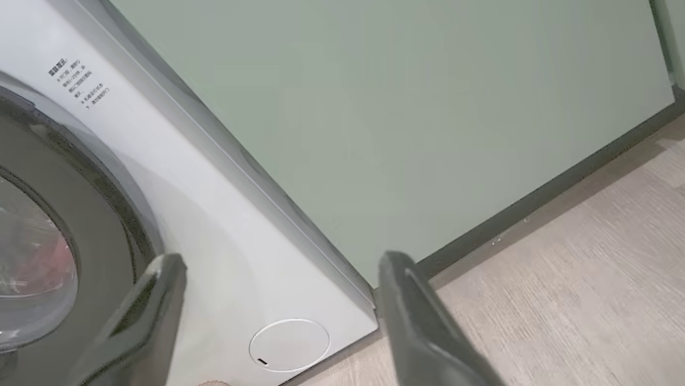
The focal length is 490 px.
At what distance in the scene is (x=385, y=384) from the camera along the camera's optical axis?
0.676 meters

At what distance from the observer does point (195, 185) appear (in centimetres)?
52.0

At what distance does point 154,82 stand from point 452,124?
1.066 ft

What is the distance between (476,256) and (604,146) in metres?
0.220

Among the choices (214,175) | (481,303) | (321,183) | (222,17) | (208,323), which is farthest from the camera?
(481,303)

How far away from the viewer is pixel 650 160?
70.2 centimetres

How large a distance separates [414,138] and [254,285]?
26.7 cm

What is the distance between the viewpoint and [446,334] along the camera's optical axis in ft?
0.286

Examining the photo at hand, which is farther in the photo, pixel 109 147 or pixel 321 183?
pixel 321 183

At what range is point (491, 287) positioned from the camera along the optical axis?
27.41 inches

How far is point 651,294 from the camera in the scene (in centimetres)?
57.4

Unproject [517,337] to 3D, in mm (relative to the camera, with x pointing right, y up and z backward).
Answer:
(217, -182, -623)

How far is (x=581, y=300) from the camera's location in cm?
61.3

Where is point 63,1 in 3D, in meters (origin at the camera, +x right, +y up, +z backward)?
(-0.243, 0.168, -0.409)

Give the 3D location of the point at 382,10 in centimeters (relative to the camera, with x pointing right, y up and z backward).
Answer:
(3.7, 17.5, -49.0)

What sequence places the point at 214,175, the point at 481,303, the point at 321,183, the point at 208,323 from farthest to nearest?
the point at 481,303 → the point at 208,323 → the point at 321,183 → the point at 214,175

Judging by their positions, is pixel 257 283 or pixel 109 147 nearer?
pixel 109 147

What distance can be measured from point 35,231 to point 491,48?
56.3 centimetres

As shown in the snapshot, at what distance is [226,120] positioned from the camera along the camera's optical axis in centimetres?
50.7

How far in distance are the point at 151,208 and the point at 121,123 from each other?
103 mm

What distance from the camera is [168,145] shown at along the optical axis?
49.0 centimetres

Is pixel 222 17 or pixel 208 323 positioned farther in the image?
pixel 208 323

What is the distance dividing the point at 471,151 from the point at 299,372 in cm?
41.1
